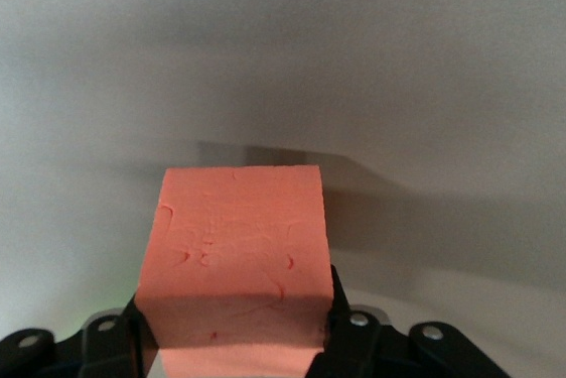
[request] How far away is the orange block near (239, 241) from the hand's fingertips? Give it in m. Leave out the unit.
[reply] 0.031
